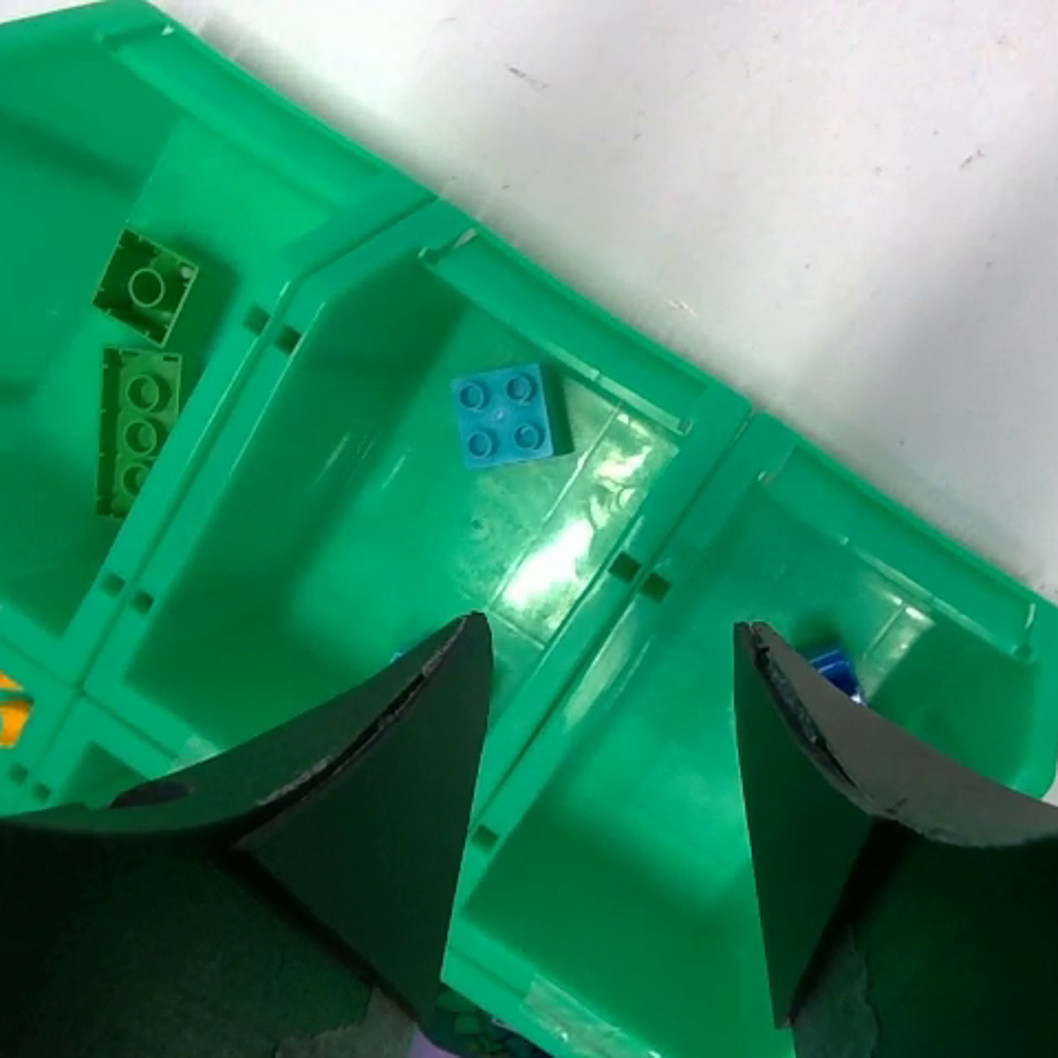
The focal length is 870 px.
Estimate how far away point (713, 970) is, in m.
0.293
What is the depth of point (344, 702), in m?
0.104
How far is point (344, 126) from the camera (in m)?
0.303
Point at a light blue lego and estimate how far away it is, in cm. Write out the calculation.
Location: (510, 415)
Edges: (501, 368), (517, 462)
Apparent span = √((517 - 501)² + (462 - 368)²) = 95 px
Actual span ≈ 3.1 cm
Distance = focal length × actual span / apparent span = 870 × 3.1 / 95 = 28.4 cm
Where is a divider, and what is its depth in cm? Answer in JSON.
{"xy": [668, 519], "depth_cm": 23.0}
